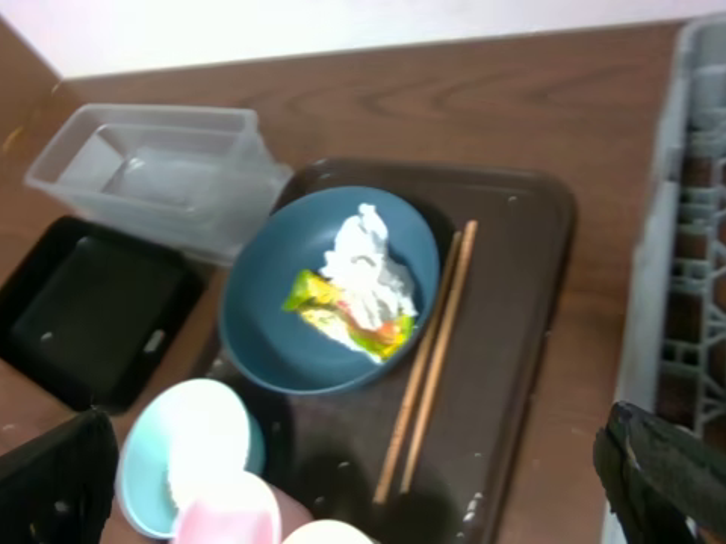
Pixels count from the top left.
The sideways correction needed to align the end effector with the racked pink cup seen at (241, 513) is 7.2 centimetres left.
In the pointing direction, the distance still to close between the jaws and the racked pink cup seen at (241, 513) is 15.3 centimetres.
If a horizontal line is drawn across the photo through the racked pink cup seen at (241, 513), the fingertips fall above it.
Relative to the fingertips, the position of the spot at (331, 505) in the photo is lower.
